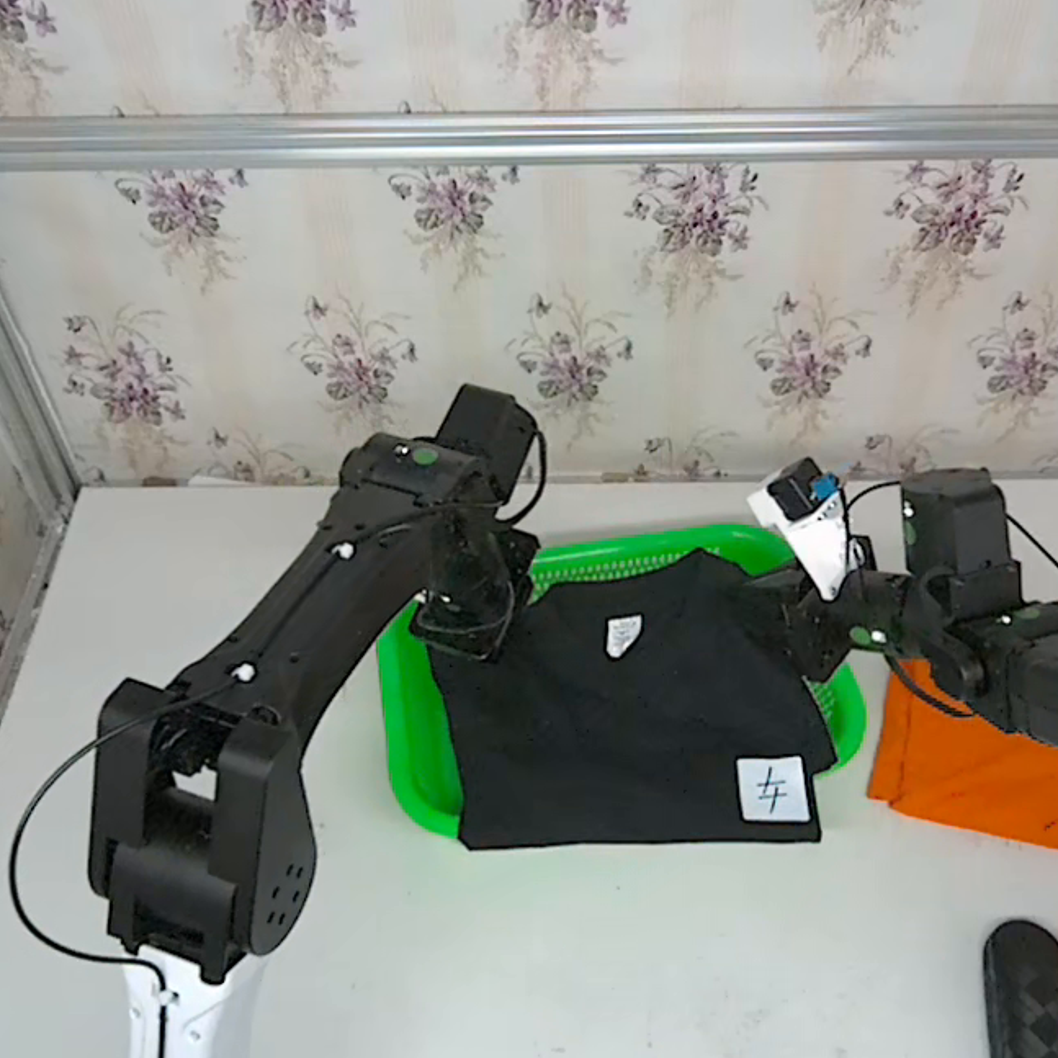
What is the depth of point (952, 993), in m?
0.891
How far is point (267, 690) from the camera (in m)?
0.569
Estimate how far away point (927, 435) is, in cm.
124.5
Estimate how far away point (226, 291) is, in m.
1.115
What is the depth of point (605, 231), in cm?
107.3
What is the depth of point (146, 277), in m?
1.095
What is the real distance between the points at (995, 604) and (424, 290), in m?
0.620
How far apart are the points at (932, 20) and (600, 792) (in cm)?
64.8
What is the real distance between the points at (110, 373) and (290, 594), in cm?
67.7
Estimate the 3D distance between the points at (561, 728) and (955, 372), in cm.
56.7
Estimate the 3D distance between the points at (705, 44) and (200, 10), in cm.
39.1
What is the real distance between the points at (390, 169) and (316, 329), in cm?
18.5
